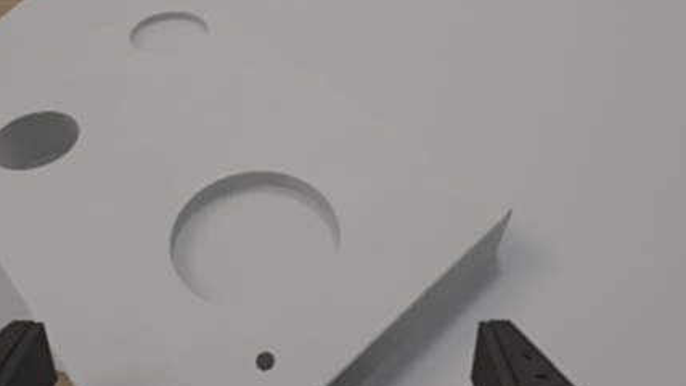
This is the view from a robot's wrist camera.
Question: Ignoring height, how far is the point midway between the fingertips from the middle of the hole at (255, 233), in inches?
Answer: about 1.6 in

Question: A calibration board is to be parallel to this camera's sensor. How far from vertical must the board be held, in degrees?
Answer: about 49°

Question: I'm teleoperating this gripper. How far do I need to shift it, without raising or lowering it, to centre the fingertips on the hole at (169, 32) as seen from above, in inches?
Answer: about 5.6 in

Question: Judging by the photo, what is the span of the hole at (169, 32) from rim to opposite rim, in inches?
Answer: about 1.2 in

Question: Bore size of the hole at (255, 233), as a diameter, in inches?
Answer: about 1.8 in

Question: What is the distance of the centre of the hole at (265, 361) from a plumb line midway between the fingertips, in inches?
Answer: about 0.2 in

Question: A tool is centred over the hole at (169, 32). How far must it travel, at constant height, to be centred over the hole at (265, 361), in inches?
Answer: about 5.4 in

